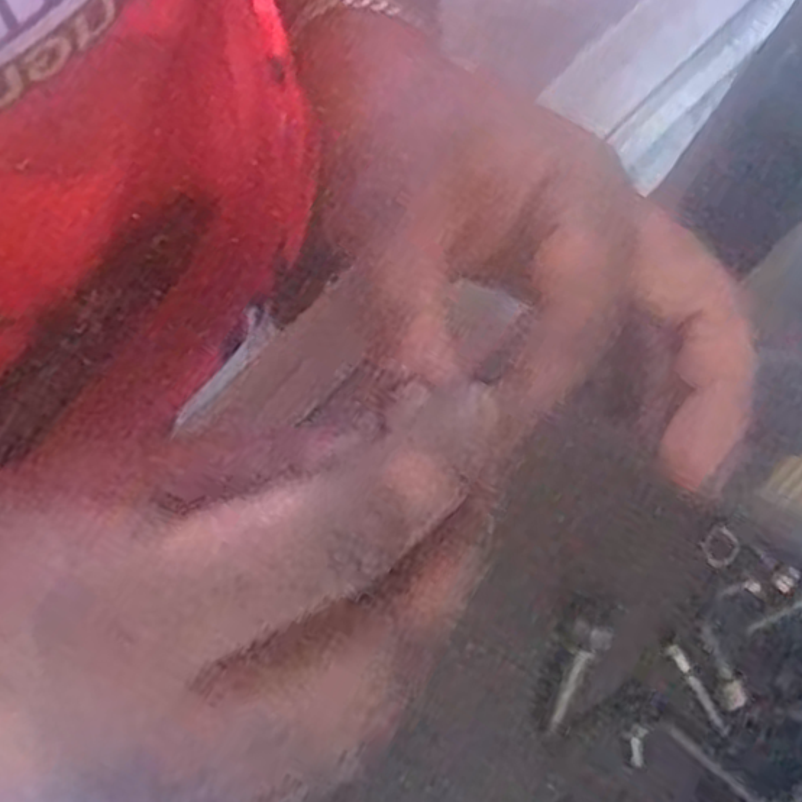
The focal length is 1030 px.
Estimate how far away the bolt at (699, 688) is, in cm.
31.7
